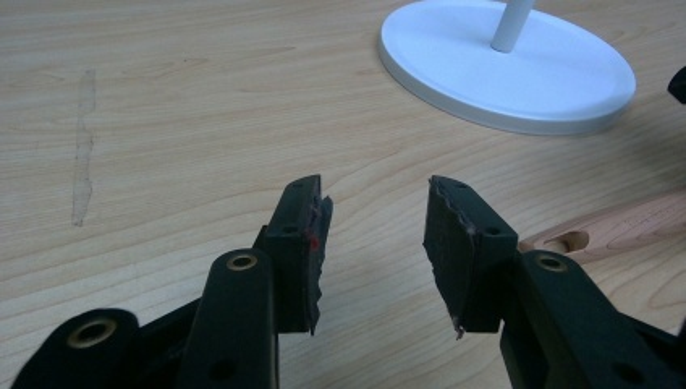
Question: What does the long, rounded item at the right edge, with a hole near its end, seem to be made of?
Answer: Light-colored wood.

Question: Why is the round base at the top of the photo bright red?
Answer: It isn't red; it's white.

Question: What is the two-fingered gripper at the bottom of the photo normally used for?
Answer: It is used to grasp and hold objects.

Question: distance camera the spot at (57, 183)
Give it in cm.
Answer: 18.8

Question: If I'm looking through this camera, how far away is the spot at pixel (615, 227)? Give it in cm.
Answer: 16.8

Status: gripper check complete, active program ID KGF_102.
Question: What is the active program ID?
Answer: KGF_102

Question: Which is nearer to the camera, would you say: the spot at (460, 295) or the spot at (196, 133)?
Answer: spot at (460, 295)

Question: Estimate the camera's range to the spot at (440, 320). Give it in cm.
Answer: 15.2

